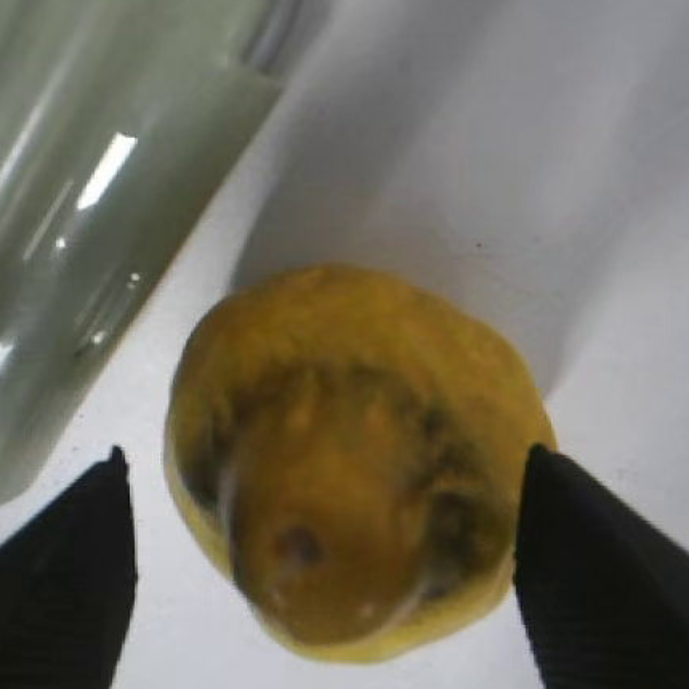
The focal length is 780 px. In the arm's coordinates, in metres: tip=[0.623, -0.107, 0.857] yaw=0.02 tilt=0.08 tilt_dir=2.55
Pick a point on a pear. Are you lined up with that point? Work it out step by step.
Pear: pixel (354, 460)
Going straight down, the gripper lands at: (326, 498)
Offset right in the image: about 0.004 m
Offset up in the image: about 0.011 m
Image right, in the arm's axes = (cos(yaw), sin(yaw)) = (cos(0.02), sin(0.02)) = (1.000, 0.020)
Image up, in the arm's axes = (-sin(yaw), cos(yaw)) = (-0.020, 1.000)
Move = offset right * image right + offset up * image up = 0.004 * (1.000, 0.020) + 0.011 * (-0.020, 1.000) = (0.004, 0.011) m
Goal = tip + move = (0.623, -0.107) + (0.004, 0.011) = (0.627, -0.096) m
Distance to move = sqrt(0.004^2 + 0.011^2) = 0.012 m
Lined up (within 0.02 m)? 0.012 < 0.02, so yes
